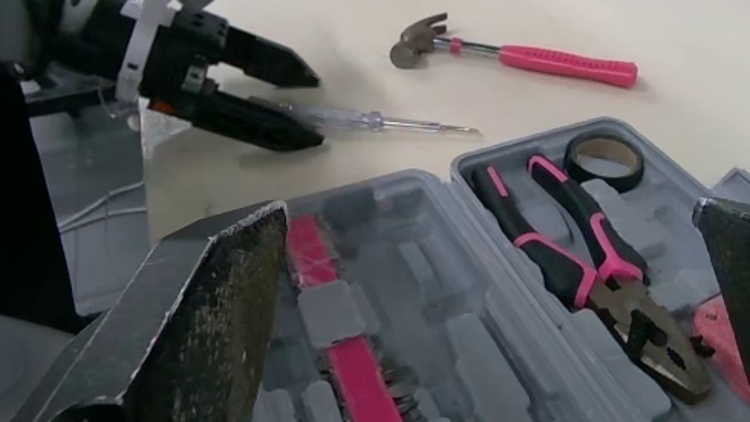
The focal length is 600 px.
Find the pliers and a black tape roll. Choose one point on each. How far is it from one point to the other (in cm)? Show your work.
Pliers: at (609, 286), depth ≈ 26.7 cm
Black tape roll: at (603, 146), depth ≈ 34.9 cm
Offset in the image plane ≈ 7.2 cm
Depth offset = 34.9 - 26.7 = 8.2 cm
Distance = √(offset in the image plane² + depth offset²) = √(7.2² + 8.2²) = 10.9 cm
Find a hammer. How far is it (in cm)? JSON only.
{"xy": [423, 37], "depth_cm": 45.8}
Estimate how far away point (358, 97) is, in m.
0.42
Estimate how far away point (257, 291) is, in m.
0.09
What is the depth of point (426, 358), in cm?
24.5
